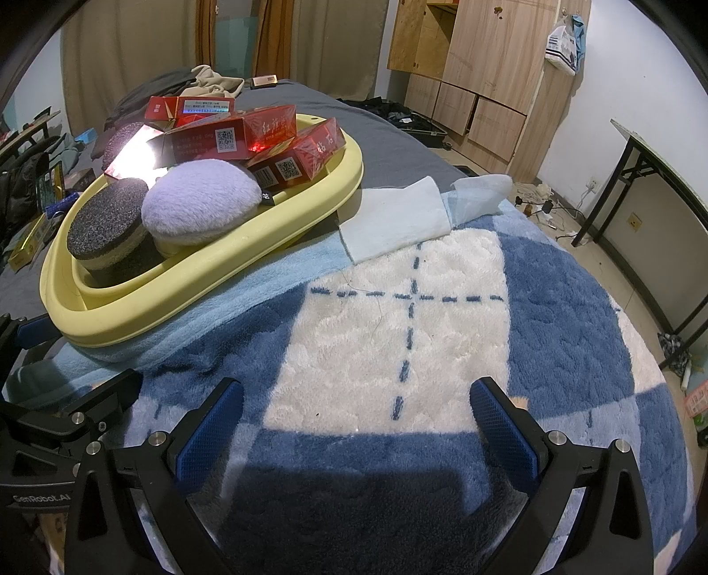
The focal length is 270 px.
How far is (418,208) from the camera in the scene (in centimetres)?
16.8

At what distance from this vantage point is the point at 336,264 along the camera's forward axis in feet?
0.456

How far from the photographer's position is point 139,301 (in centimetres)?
8.8

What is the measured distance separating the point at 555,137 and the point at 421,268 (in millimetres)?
1863

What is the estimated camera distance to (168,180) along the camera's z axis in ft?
0.301

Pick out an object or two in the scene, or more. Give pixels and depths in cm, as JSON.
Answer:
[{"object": "blue-and-white blanket", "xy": [398, 319], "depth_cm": 12.1}]

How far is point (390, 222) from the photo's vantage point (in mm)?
160

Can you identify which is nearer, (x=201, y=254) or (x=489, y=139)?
(x=201, y=254)

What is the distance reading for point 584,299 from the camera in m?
0.128

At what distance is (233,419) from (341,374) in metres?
0.047

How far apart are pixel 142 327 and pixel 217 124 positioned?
0.366 ft

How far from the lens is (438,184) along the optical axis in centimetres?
22.0

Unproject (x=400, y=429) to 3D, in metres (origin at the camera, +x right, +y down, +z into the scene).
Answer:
(0.018, 0.050, 0.096)

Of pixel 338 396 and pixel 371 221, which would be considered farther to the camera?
pixel 371 221

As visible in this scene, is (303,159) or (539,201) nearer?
(303,159)

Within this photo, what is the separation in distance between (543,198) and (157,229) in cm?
179.7

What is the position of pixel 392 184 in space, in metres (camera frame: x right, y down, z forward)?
(0.032, -0.096, 0.211)

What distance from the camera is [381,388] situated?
0.348ft
